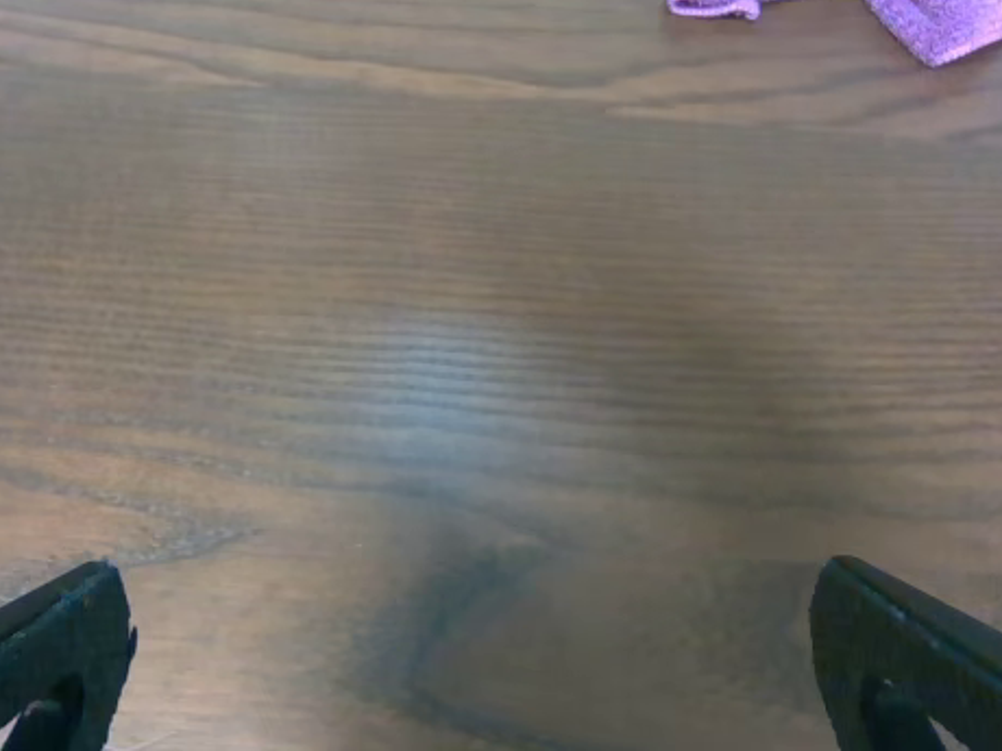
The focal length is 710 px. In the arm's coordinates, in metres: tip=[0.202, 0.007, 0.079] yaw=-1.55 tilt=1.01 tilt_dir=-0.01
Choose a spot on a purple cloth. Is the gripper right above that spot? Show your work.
Purple cloth: at (952, 9)
Going straight down, the gripper lands at: (440, 703)
Gap right in the picture ≈ 0.220 m
Gap up in the picture ≈ 0.276 m
Picture right, in the arm's axes = (cos(yaw), sin(yaw)) = (cos(-1.55), sin(-1.55)) = (0.021, -1.000)
Picture up, in the arm's axes = (-sin(yaw), cos(yaw)) = (1.000, 0.021)
Move = gap right × picture right + gap up × picture up = 0.220 × (0.021, -1.000) + 0.276 × (1.000, 0.021) = (0.281, -0.214) m
New position = tip + move = (0.202, 0.007) + (0.281, -0.214) = (0.483, -0.207) m
Length of the move = √(0.281² + (-0.214)²) = 0.353 m
Lined up (within 0.02 m)? 0.353 ≥ 0.02, so no
